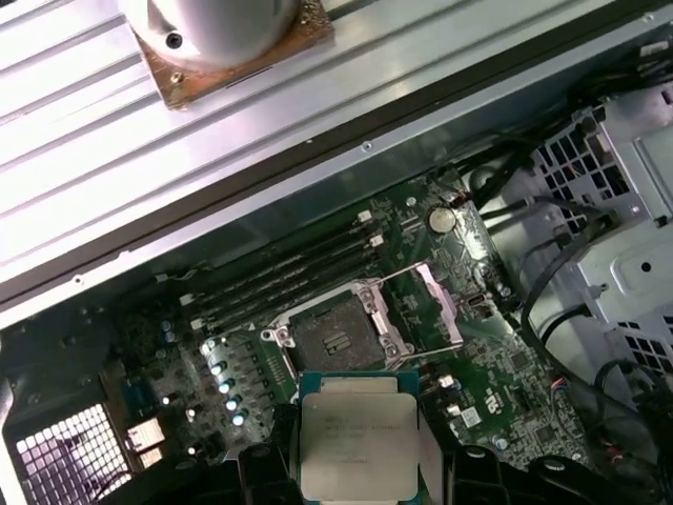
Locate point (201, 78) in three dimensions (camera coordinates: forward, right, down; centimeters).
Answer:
(34.8, -11.2, -15.0)

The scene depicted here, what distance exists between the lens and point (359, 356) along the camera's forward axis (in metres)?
0.317

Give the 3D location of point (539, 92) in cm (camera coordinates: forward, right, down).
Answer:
(25.2, 12.5, -10.0)

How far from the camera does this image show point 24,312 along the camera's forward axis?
0.178 meters

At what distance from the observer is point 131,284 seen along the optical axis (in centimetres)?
26.2

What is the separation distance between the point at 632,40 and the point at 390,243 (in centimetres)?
18.8

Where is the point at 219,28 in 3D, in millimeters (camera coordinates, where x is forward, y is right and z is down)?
(309, -86, -170)

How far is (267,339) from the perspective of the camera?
0.321m

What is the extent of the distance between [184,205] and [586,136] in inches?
9.84

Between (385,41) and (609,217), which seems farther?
(385,41)

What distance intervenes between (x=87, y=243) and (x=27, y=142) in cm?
25.5

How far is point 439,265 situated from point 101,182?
0.951 feet

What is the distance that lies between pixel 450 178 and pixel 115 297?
0.257 meters

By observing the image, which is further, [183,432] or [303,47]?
[303,47]

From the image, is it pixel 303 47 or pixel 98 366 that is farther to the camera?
pixel 303 47

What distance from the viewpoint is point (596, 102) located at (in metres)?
0.258

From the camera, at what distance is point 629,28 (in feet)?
0.595

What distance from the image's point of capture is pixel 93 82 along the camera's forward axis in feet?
1.178

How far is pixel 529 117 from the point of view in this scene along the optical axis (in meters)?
0.314

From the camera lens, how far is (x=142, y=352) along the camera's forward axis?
32.3 centimetres

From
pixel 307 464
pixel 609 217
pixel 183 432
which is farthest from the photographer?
pixel 183 432

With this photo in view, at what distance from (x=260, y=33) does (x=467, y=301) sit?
10.46 inches

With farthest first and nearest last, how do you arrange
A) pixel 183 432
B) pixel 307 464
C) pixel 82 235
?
pixel 82 235, pixel 183 432, pixel 307 464
